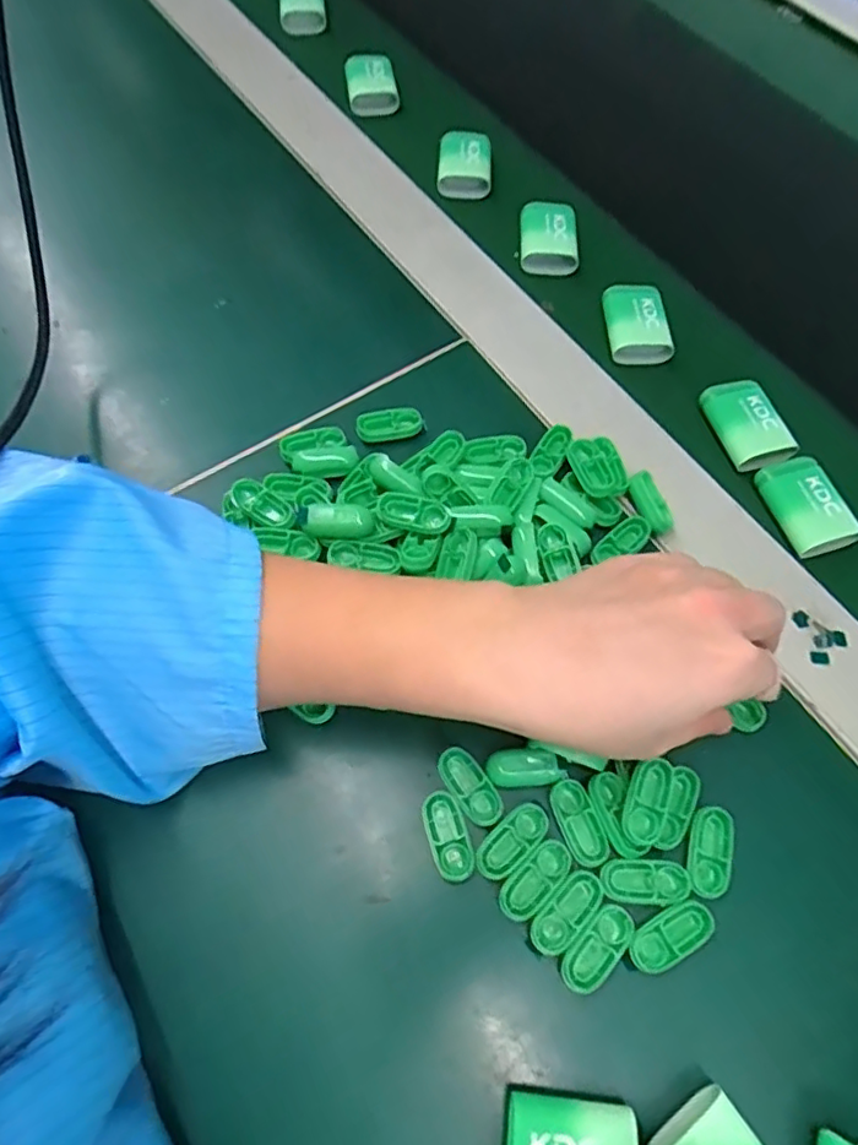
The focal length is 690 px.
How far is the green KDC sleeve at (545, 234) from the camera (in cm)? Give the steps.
Edges: (549, 202), (549, 276)
Real size ~ 4.7 cm
Size in pixels = 276 - 202 = 74 px
Depth = focal length * real size / size in pixels = 690 * 4.7 / 74 = 43.8 cm
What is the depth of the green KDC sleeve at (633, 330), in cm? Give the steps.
Edges: (638, 285), (638, 366)
Real size ~ 4.8 cm
Size in pixels = 366 - 285 = 81 px
Depth = focal length * real size / size in pixels = 690 * 4.8 / 81 = 40.9 cm
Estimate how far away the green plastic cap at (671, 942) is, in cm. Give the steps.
Edges: (632, 964), (708, 909)
Real size ~ 3.6 cm
Size in pixels = sqrt((708 - 632)**2 + (964 - 909)**2) = 94 px
Depth = focal length * real size / size in pixels = 690 * 3.6 / 94 = 26.4 cm
